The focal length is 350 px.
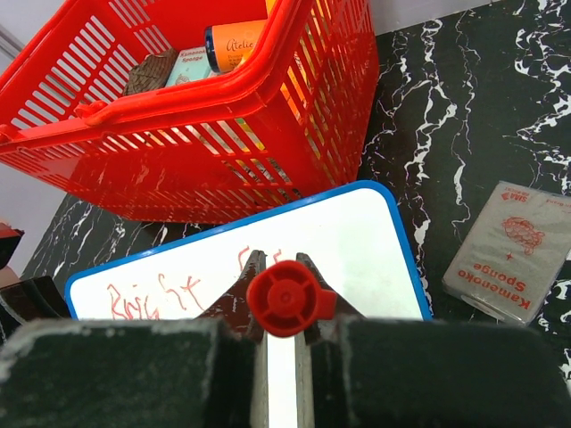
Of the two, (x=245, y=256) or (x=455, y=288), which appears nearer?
(x=245, y=256)

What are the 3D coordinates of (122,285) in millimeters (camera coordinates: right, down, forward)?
(-143, 58, 298)

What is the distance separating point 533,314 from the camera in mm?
258

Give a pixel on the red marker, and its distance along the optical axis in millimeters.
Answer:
[284,299], 75 millimeters

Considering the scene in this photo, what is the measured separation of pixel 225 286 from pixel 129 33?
1.643ft

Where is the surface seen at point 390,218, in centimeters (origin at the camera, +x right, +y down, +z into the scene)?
(6.8, 0.0, 23.5)

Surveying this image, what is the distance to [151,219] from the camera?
0.53m

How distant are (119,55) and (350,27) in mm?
410

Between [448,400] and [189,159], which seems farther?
[189,159]

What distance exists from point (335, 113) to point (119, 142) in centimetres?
19.4

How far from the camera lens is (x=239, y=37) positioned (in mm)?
421

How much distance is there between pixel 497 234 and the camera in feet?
0.97

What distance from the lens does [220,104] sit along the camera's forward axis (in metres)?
0.20

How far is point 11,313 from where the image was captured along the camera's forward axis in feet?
0.97

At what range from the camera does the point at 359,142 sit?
0.41 metres

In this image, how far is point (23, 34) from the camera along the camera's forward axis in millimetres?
685

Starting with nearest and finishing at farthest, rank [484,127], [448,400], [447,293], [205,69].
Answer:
[448,400] < [447,293] < [484,127] < [205,69]

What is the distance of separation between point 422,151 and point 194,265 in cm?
28.5
